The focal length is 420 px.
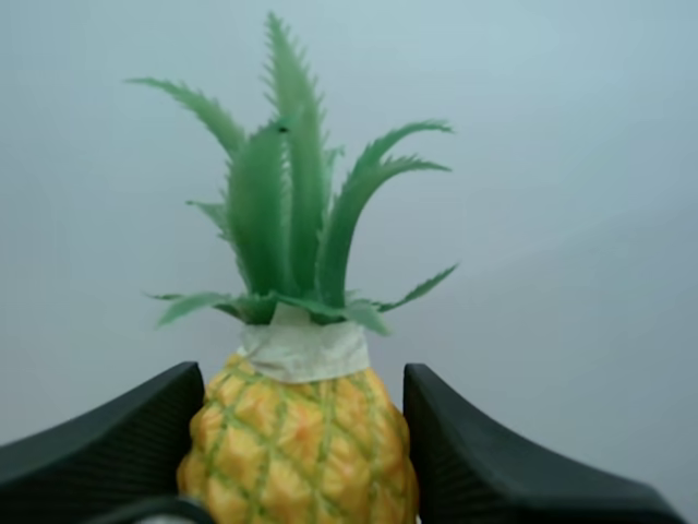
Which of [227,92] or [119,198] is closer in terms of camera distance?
[227,92]

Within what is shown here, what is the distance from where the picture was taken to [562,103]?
0.961 ft

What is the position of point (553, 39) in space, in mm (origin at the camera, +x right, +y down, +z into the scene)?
(136, -152, 281)

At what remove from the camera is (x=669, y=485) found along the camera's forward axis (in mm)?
359

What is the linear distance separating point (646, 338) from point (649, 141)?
0.15 metres

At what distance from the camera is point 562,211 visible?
31.6cm

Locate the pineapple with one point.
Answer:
(297, 448)

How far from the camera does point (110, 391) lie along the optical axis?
0.42 m

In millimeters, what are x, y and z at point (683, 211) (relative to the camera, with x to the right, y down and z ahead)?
(243, -40, 306)

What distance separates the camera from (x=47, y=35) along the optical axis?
0.33 meters

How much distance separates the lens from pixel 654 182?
30.3 centimetres

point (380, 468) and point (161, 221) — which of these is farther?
point (161, 221)

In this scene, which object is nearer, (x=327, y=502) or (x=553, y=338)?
(x=327, y=502)

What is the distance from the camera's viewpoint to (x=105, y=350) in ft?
1.34

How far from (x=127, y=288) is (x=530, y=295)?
352 millimetres

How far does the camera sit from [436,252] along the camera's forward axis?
0.34 m

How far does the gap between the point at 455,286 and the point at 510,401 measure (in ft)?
0.37

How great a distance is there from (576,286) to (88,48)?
424 mm
